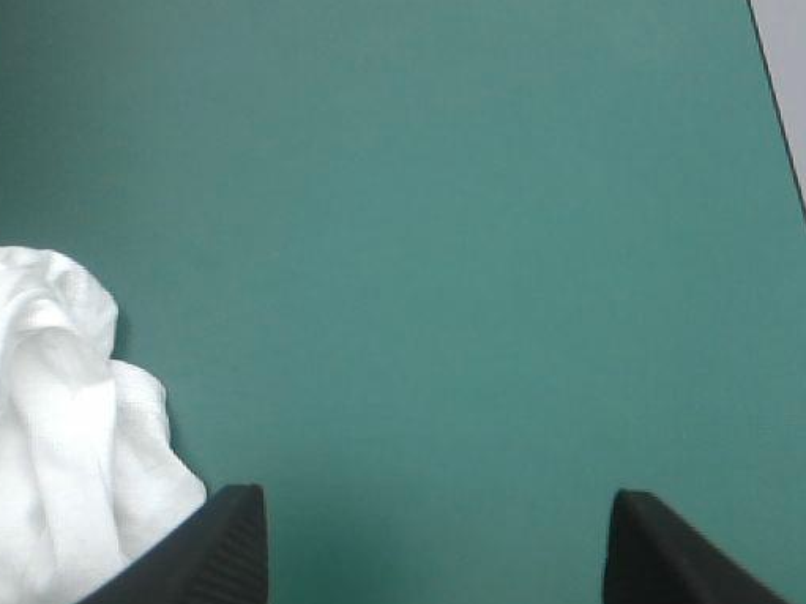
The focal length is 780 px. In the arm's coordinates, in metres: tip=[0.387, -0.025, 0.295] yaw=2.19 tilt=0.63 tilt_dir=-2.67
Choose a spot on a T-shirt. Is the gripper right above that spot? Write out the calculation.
T-shirt: pixel (22, 437)
Going straight down, the gripper lands at: (372, 542)
Offset right in the image ≈ -0.140 m
Offset up in the image ≈ 0.037 m
Image right, in the arm's axes = (cos(yaw), sin(yaw)) = (cos(2.19), sin(2.19)) = (-0.580, 0.814)
Image up, in the arm's axes = (-sin(yaw), cos(yaw)) = (-0.814, -0.580)
Move = offset right × image right + offset up × image up = -0.140 × (-0.580, 0.814) + 0.037 × (-0.814, -0.580) = (0.051, -0.135) m
New position = tip + move = (0.387, -0.025) + (0.051, -0.135) = (0.438, -0.160) m
Distance to move = √(0.051² + (-0.135)²) = 0.144 m
Lined up (within 0.02 m)? 0.144 ≥ 0.02, so no
